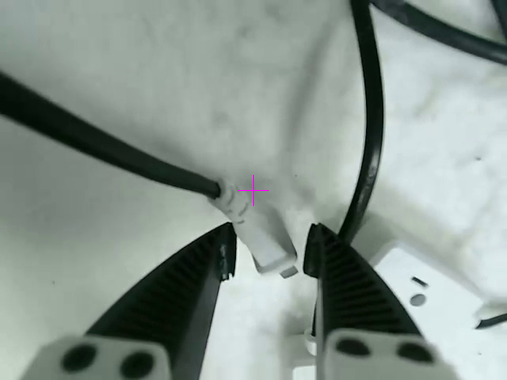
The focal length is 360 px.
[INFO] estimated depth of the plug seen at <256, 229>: 12.6 centimetres.
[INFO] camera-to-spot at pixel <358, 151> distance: 12.4 centimetres.
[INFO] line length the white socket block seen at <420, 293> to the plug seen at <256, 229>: 6.6 centimetres.
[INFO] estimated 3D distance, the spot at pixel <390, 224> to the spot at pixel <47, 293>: 13.8 centimetres.
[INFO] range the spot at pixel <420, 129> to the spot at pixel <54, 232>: 13.7 centimetres.
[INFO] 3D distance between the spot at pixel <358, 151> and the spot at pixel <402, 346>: 6.8 centimetres.
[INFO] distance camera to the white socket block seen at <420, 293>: 13.4 centimetres.
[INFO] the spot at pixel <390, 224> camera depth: 13.5 centimetres.
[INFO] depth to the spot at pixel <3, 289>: 14.3 centimetres.
